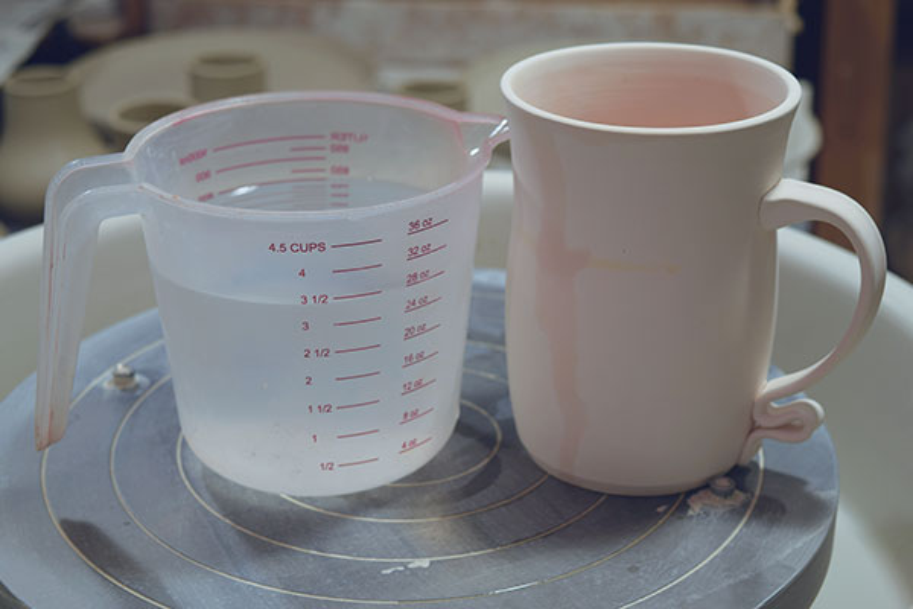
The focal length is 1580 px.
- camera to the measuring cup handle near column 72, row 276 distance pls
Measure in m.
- 0.603m.
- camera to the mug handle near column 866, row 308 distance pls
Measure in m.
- 0.576m.
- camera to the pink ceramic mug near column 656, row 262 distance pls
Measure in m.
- 0.580m.
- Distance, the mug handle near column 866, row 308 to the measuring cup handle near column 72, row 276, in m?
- 0.297m.
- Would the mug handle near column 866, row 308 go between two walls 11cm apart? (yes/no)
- Yes.
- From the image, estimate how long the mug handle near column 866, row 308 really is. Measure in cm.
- 9.2cm.
